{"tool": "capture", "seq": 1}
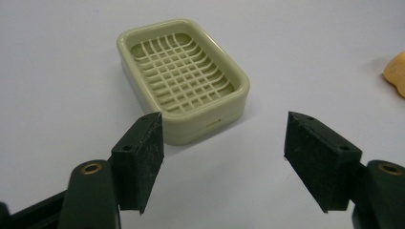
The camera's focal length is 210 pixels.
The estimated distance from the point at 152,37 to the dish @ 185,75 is 5.9 centimetres.
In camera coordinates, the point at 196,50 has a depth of 21.2 centimetres.
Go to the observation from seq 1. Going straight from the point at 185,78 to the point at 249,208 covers 11.8 centimetres.
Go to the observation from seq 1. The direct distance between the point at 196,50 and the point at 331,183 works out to 17.6 centimetres.
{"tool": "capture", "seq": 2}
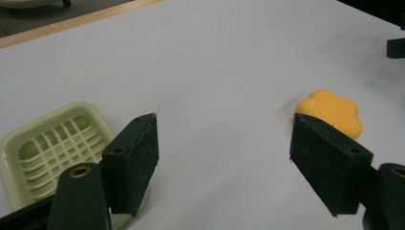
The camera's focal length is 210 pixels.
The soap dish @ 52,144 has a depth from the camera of 19.6 centimetres.
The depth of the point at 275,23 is 36.7 centimetres.
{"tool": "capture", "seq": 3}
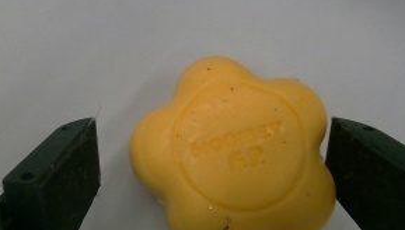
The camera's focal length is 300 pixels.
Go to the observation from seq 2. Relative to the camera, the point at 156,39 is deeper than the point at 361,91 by 5.4 centimetres.
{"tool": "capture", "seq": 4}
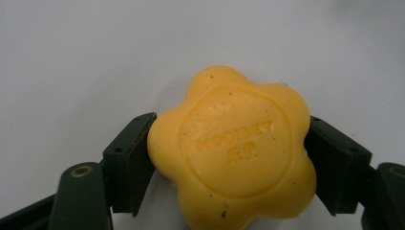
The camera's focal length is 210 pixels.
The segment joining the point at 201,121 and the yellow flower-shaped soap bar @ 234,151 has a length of 1.4 centimetres.
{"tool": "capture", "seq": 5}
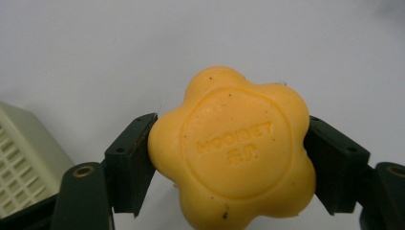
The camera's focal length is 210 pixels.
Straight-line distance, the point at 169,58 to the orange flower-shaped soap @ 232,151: 14.6 centimetres.
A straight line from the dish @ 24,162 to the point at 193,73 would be 14.2 centimetres long.
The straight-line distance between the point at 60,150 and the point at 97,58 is 8.7 centimetres.
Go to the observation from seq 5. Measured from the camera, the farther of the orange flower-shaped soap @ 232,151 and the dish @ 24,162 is the dish.
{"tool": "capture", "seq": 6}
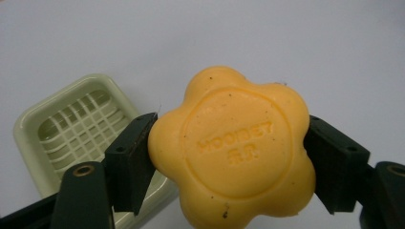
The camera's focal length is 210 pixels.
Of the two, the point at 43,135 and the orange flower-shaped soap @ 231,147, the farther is the point at 43,135.
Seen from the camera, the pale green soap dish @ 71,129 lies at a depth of 17.5 centimetres.
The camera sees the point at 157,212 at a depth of 16.3 centimetres.
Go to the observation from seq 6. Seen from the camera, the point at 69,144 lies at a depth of 16.9 centimetres.
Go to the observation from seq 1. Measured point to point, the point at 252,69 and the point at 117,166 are 19.0 centimetres apart.
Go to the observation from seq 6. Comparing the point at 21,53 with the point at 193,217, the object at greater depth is the point at 21,53.
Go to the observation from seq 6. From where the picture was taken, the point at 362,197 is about 6.6 centimetres away.
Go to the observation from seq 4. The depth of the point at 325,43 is 12.0 centimetres.
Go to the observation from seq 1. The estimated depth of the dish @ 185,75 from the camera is 19.1 centimetres.
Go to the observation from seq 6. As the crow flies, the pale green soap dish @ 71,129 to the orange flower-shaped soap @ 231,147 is 16.2 centimetres.
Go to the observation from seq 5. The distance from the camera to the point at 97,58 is 19.3 centimetres.
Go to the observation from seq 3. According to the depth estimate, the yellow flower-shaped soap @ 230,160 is 8.5 centimetres from the camera.
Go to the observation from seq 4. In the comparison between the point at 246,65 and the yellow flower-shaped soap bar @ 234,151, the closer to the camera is the yellow flower-shaped soap bar @ 234,151.
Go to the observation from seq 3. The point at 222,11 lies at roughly 14.4 centimetres from the camera.
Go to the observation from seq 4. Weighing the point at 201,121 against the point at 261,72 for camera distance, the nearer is the point at 201,121.
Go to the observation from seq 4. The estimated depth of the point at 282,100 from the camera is 6.9 centimetres.
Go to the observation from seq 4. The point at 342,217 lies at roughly 8.3 centimetres from the camera.
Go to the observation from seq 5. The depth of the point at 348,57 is 18.8 centimetres.
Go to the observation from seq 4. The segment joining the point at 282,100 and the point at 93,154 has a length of 9.2 centimetres.
